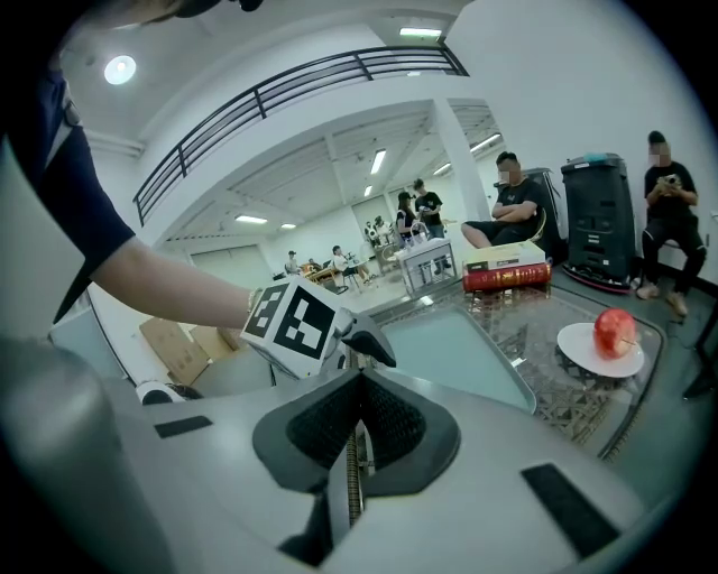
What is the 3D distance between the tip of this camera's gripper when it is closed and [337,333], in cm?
7.3

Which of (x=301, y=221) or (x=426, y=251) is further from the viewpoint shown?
(x=301, y=221)

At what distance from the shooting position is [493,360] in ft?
0.826

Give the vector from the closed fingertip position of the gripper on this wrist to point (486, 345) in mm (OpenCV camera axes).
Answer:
(262, 69, 182)

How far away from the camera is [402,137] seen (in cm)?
277.0

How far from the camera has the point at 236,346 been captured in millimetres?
3135

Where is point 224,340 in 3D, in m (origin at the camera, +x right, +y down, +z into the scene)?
(-3.048, 1.226, 3.118)

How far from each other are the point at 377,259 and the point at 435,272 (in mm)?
1861

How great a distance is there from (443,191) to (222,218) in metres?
6.255

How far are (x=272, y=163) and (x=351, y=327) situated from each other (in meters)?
3.101

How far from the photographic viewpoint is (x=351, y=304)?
3286mm

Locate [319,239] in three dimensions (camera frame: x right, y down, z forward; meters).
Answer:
(-1.301, -1.451, 5.119)

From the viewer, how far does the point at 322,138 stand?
6.769 feet

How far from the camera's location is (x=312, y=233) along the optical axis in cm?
510.8

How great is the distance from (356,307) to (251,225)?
3.923m

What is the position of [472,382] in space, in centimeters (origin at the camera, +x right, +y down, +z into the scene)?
(19.0, 16.5, 23.4)

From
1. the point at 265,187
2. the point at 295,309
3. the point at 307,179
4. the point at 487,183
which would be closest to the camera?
the point at 295,309

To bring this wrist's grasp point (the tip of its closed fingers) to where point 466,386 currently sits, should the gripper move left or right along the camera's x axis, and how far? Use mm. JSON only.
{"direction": "right", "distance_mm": 184}

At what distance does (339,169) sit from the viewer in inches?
131.50

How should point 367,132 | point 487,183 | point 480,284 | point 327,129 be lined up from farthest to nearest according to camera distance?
point 487,183
point 367,132
point 327,129
point 480,284

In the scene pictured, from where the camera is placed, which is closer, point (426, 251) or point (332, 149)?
point (426, 251)

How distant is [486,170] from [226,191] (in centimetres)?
638.8

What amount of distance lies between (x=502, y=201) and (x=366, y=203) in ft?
15.010

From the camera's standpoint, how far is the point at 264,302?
15.1cm

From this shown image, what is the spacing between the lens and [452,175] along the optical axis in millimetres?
4608

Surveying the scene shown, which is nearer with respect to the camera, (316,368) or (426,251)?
(316,368)

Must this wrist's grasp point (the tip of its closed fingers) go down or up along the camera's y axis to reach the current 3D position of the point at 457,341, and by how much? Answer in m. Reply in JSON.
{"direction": "down", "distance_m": 0.071}
